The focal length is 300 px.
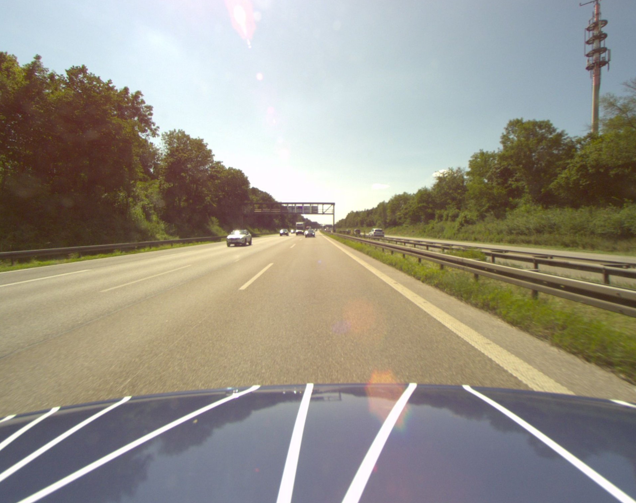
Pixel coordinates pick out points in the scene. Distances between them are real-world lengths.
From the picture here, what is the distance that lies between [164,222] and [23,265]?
23.1 meters

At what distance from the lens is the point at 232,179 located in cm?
7219

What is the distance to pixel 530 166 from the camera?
43674 millimetres

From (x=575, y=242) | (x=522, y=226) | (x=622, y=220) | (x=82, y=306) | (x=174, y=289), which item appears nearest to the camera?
(x=82, y=306)

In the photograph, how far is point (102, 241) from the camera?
79.5 feet

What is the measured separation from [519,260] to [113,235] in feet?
96.4

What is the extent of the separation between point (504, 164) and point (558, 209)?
50.2 ft

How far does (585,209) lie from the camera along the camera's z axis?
1227 inches

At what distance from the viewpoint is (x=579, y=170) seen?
108 feet

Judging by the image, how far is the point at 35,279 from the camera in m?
11.2

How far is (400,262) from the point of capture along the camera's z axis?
489 inches

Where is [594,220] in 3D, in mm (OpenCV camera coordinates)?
(25514, -2907, 28773)

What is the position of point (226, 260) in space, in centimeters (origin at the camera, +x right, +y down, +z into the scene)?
(-518, 44, 1686)

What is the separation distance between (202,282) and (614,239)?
34.2m

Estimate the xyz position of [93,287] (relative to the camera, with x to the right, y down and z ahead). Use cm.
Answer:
(-700, 110, 934)

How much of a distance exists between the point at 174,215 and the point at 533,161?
5192 cm

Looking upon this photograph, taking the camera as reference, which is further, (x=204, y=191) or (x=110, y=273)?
(x=204, y=191)

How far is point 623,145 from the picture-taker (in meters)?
27.9

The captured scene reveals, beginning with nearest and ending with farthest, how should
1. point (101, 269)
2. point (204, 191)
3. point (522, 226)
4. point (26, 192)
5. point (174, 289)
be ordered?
1. point (174, 289)
2. point (101, 269)
3. point (26, 192)
4. point (522, 226)
5. point (204, 191)

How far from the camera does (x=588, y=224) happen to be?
29646 mm

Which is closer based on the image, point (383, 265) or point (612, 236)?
point (383, 265)

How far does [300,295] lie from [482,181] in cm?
5341

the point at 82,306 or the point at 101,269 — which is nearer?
the point at 82,306
